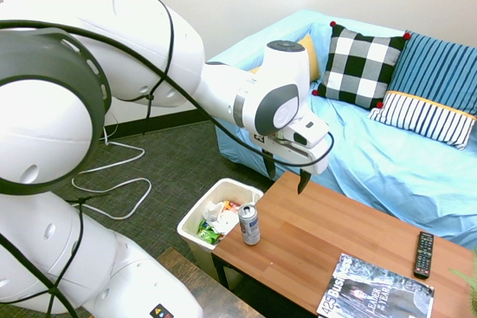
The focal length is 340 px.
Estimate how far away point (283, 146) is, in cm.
74.7
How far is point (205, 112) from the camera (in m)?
0.634
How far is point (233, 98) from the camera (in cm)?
57.7
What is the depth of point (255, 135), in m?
0.787
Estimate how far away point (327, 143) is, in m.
0.705
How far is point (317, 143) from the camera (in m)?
0.678
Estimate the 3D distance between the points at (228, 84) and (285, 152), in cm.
22.1
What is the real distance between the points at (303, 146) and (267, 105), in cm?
15.8
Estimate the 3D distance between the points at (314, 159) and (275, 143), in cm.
10.8
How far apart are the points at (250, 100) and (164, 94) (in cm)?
21.5
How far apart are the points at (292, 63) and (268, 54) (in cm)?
4.4
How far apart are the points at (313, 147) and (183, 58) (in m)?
0.373
